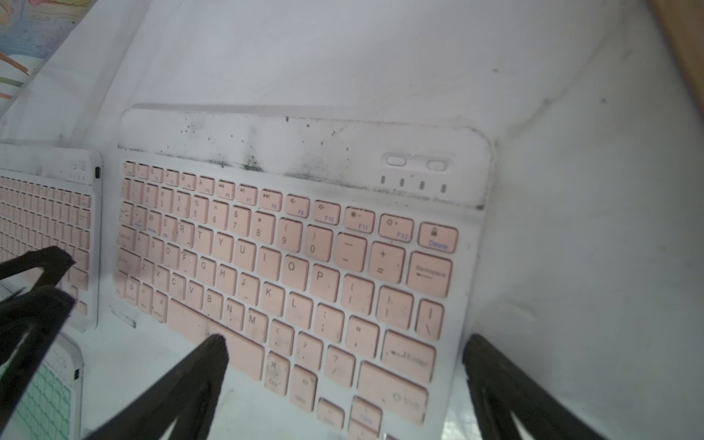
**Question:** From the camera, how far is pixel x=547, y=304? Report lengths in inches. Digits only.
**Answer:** 3.5

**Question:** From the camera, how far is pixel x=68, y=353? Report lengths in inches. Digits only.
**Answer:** 8.8

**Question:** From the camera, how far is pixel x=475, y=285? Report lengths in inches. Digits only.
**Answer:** 3.8

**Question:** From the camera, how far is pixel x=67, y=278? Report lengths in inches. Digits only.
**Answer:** 8.8

